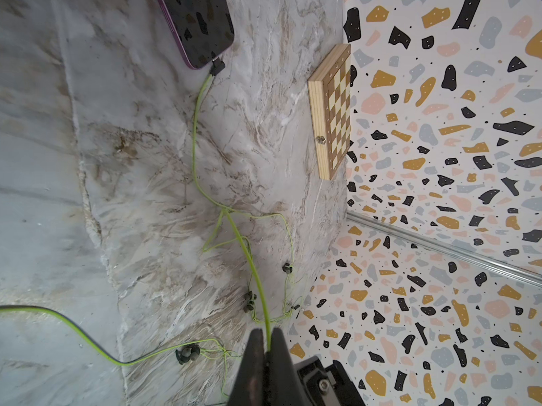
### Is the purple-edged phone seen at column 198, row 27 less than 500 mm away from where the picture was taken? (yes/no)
yes

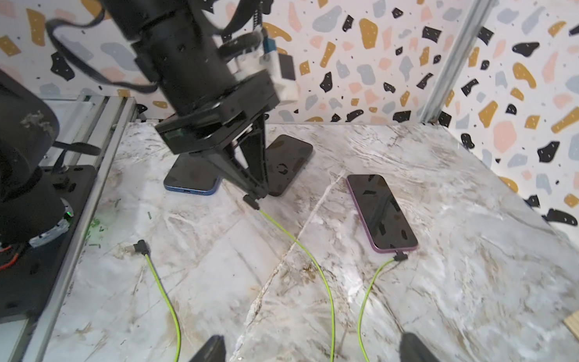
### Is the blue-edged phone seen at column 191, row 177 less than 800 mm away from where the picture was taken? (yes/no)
yes

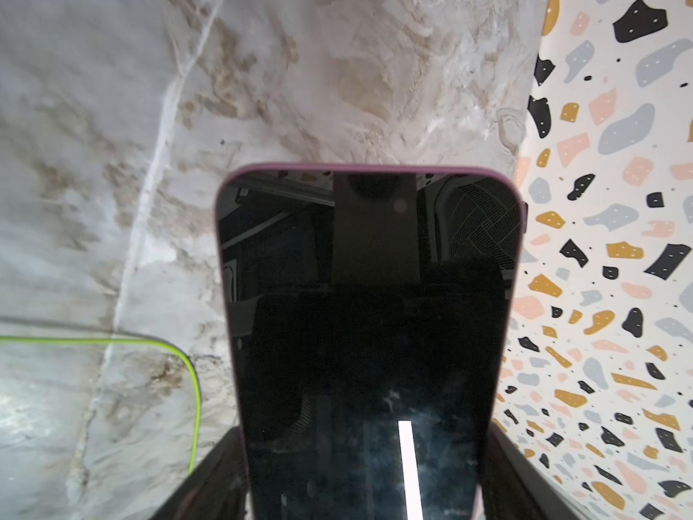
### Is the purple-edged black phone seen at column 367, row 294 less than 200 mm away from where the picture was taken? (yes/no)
yes

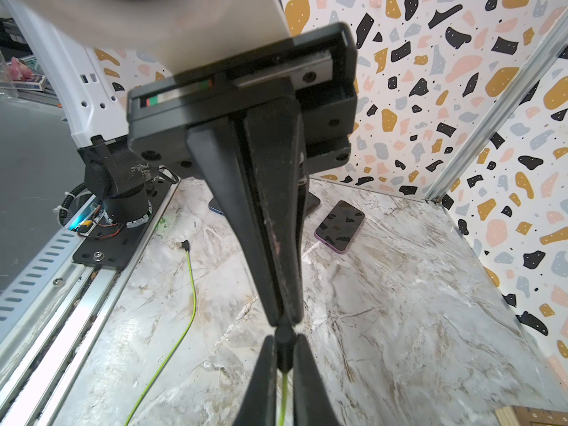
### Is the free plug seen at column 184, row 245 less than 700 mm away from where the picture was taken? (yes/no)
yes

